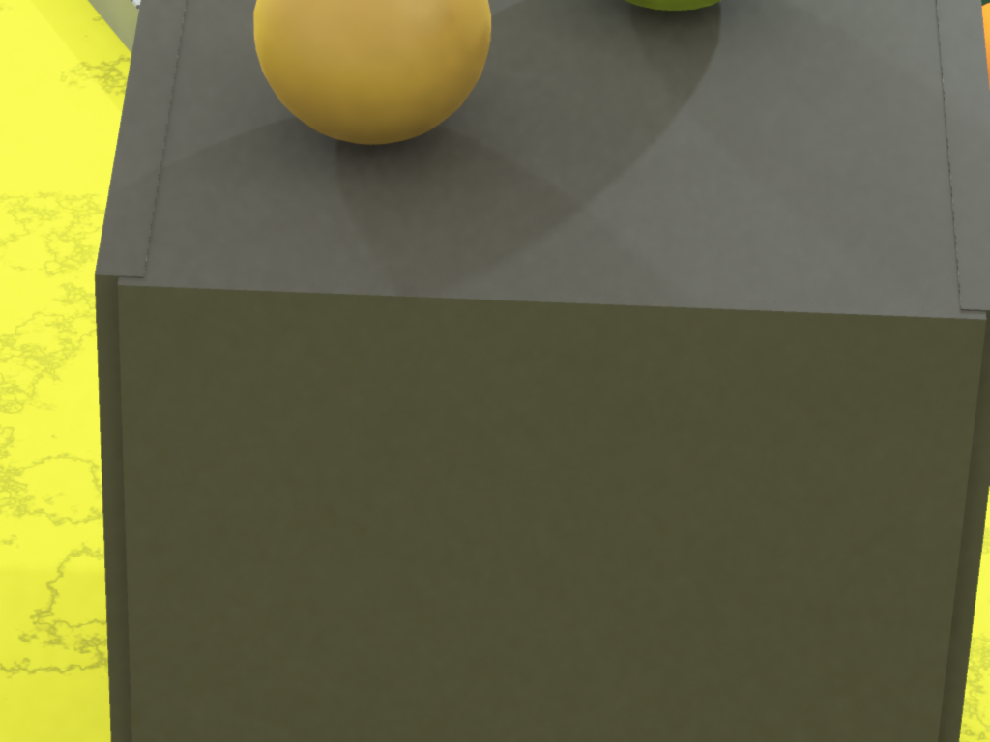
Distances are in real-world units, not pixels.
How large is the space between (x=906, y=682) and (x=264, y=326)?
0.724 feet

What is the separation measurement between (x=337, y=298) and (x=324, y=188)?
0.049 m

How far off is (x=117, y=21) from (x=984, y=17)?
1.187 ft

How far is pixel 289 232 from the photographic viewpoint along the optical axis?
126.3 centimetres

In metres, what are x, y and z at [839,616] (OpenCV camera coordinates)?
(0.098, 0.070, 1.306)

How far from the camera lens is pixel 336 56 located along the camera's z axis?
1254 millimetres

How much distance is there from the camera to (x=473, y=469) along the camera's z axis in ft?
4.190

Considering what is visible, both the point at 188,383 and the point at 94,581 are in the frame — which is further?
the point at 94,581

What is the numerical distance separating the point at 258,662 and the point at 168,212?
142mm

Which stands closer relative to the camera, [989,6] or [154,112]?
[154,112]

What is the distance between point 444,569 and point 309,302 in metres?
0.101

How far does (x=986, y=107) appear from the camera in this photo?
1318 mm

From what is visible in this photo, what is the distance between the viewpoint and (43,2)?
193.9 cm

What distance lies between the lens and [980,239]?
49.90 inches

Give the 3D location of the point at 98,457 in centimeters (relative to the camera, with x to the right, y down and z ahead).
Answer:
(-14.7, 3.2, 170.0)

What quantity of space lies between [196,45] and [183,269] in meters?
0.109

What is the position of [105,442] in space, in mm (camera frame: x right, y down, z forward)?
(-109, 20, 1280)

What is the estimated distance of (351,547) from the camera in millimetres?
1296

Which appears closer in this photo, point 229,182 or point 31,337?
point 229,182

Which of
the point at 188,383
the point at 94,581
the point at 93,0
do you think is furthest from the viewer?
the point at 93,0

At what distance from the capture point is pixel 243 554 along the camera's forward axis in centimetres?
129.9

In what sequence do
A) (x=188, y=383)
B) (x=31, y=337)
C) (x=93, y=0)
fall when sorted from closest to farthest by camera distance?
(x=188, y=383) → (x=31, y=337) → (x=93, y=0)

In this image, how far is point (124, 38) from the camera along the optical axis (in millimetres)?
1912
